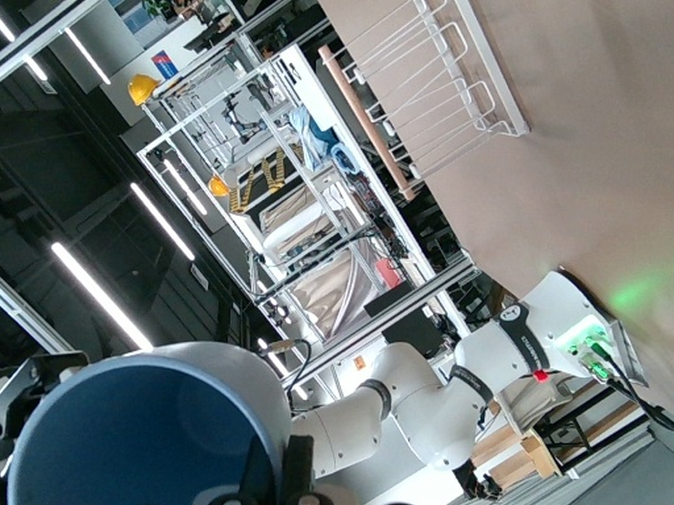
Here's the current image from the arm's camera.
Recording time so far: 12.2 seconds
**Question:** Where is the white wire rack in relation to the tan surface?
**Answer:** The white wire rack is on the tan surface.

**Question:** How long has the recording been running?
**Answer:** 12.2 seconds

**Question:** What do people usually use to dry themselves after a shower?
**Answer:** A towel

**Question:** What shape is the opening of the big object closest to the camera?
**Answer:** Its opening is round.

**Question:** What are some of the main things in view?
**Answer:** A blue-and-white cup, a white robot arm, a white wire rack, a metal frame, yellow hard hats and ceiling lights are in view.

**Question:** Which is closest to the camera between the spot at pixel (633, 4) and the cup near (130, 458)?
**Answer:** the cup near (130, 458)

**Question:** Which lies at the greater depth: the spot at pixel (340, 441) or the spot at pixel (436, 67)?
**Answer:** the spot at pixel (436, 67)

